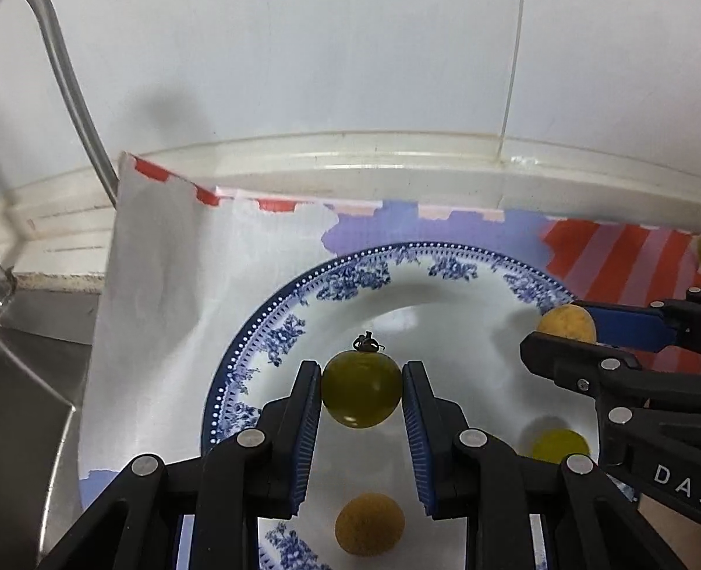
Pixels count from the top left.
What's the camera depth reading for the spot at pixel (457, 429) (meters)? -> 0.081 m from the camera.
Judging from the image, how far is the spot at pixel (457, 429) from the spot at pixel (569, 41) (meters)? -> Straight line: 0.225 m.
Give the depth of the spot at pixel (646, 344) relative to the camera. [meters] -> Depth: 0.122 m.
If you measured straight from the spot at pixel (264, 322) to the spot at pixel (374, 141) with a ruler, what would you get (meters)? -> Around 0.136 m, point to point.
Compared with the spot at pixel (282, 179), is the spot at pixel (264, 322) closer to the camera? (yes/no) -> yes
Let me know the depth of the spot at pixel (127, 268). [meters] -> It's about 0.156 m away.
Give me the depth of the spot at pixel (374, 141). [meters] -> Depth: 0.225 m.
